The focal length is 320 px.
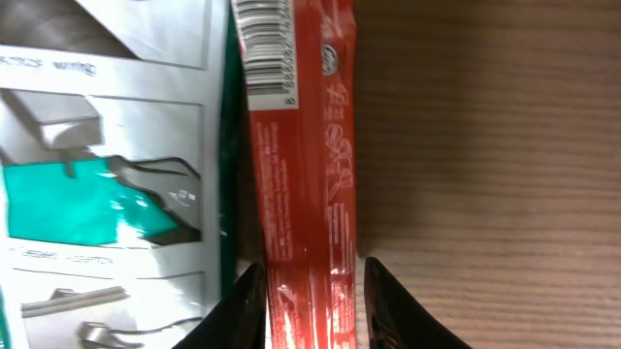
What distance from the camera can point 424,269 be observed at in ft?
0.354

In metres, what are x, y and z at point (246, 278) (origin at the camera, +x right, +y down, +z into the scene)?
(-0.015, 0.027, 0.080)

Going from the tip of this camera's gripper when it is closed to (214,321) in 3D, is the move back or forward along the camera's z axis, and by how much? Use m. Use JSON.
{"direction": "back", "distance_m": 0.034}

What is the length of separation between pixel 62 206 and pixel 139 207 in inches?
0.74

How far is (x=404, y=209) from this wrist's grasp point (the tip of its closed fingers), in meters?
0.040

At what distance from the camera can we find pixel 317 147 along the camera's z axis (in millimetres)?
80

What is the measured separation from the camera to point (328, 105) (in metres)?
0.079

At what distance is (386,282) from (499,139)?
0.060 m

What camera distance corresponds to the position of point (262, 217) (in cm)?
8.4

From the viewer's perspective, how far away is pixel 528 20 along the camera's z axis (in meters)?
0.091

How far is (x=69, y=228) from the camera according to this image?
0.081 m

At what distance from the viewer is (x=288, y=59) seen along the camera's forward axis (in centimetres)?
7.7

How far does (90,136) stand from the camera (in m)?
0.076

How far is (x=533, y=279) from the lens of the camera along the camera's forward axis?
11.1cm

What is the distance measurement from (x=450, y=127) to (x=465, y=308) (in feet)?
0.216

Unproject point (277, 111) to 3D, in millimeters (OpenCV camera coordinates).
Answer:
(-7, -15, 78)

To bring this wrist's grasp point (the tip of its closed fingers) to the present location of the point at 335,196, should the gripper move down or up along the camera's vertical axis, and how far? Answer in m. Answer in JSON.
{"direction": "up", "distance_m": 0.029}

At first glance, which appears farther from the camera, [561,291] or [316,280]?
[561,291]

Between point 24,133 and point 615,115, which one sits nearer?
point 24,133

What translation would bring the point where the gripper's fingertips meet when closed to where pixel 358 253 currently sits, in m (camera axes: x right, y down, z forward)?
(0.017, -0.008, 0.011)

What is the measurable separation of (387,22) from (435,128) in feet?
0.113

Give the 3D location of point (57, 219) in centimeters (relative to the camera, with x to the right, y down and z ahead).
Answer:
(-6.5, 1.2, 8.0)

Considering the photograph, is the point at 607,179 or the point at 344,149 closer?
the point at 344,149

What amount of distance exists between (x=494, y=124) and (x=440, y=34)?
3.3 cm

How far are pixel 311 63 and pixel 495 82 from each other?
59 mm
